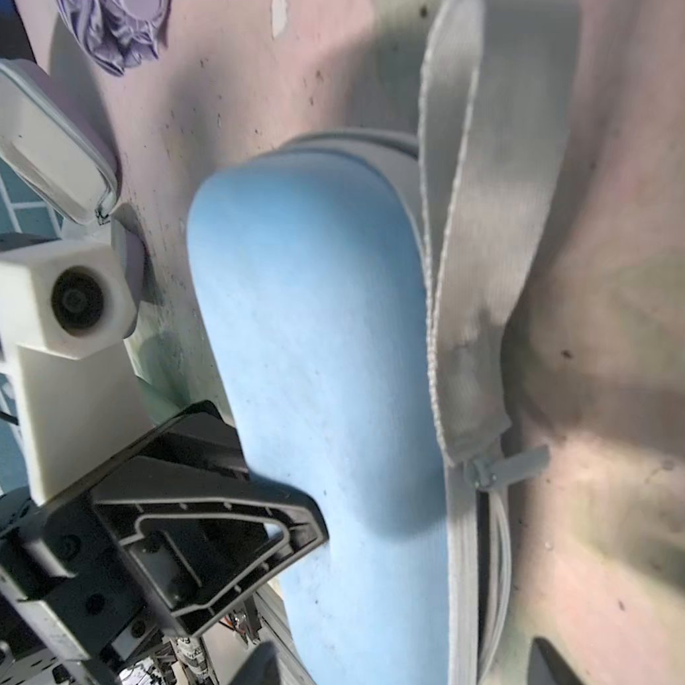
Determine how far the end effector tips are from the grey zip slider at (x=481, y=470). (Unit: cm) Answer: 4.2 cm.
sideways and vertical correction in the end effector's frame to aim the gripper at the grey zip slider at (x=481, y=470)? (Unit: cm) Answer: Right 1.9 cm; up 3.1 cm.
